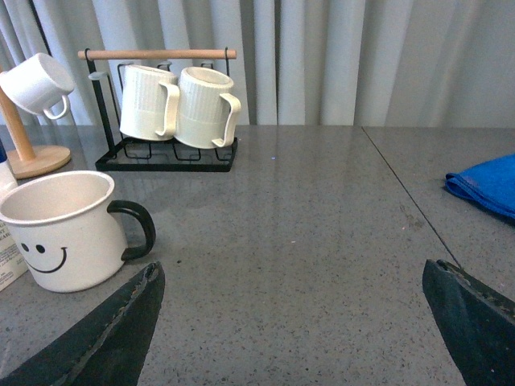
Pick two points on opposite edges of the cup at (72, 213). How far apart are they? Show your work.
True span ≈ 11.3 cm
Opposite edges: (51, 175), (109, 277)
Span in the image = √((109 − 51)² + (277 − 175)²) = 117 px
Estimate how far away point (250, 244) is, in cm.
34.5
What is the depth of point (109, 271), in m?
0.293
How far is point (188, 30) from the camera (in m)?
0.611
